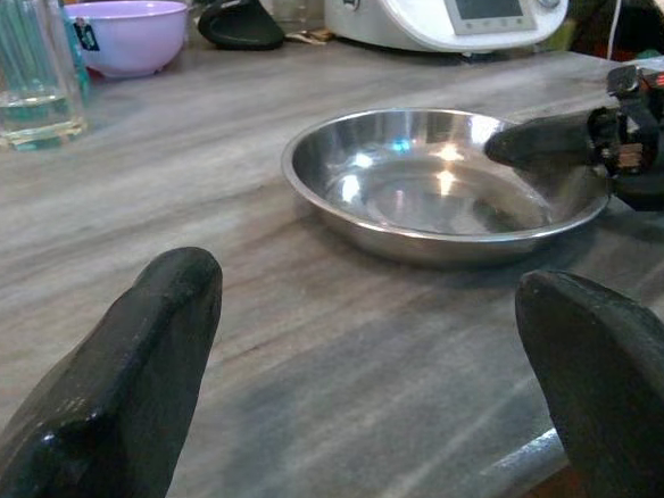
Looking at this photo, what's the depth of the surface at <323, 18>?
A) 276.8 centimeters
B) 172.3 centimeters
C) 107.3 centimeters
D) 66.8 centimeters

D) 66.8 centimeters

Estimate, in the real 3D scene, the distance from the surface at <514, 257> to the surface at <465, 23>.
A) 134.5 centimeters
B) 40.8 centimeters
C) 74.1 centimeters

B) 40.8 centimeters

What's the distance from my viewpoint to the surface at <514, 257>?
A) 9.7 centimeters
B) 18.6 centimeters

B) 18.6 centimeters

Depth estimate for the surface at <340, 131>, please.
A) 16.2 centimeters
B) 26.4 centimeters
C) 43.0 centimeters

B) 26.4 centimeters

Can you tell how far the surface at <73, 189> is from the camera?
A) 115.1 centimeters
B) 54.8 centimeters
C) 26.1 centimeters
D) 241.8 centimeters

C) 26.1 centimeters

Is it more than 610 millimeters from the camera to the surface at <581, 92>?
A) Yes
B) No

B) No

